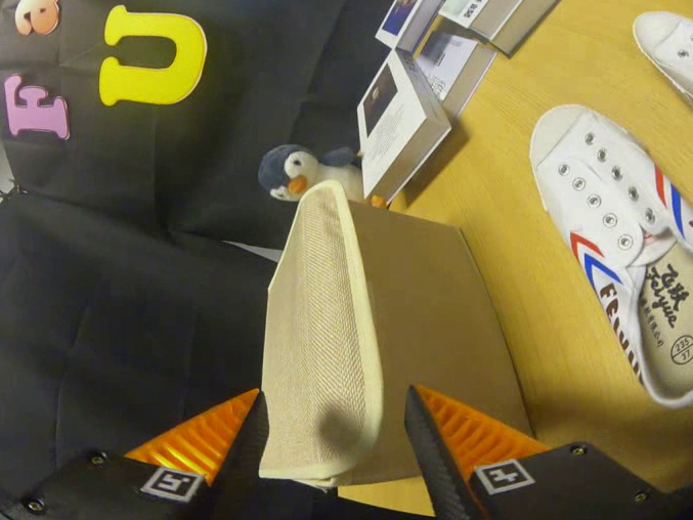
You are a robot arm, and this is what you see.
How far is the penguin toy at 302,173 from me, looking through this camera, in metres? 0.51m.
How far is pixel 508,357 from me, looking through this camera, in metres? 0.24m.
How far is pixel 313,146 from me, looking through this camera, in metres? 0.85m.
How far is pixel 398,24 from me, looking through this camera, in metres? 0.37m.
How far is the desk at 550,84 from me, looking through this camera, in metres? 0.23m.
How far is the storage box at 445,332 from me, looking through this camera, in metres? 0.23m.
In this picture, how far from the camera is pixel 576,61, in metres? 0.19m.
